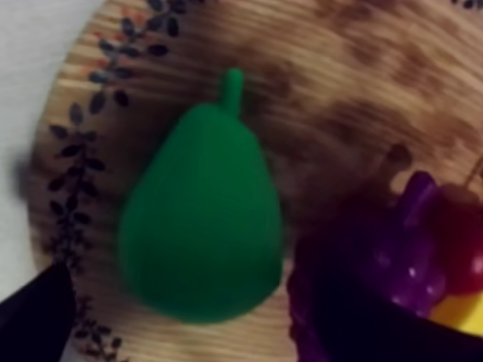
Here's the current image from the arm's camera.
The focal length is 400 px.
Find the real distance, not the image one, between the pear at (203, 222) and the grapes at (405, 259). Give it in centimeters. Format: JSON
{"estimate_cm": 7.9}
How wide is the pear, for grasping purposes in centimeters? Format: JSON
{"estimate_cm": 5.6}
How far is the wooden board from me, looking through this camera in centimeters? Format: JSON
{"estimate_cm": 15.8}
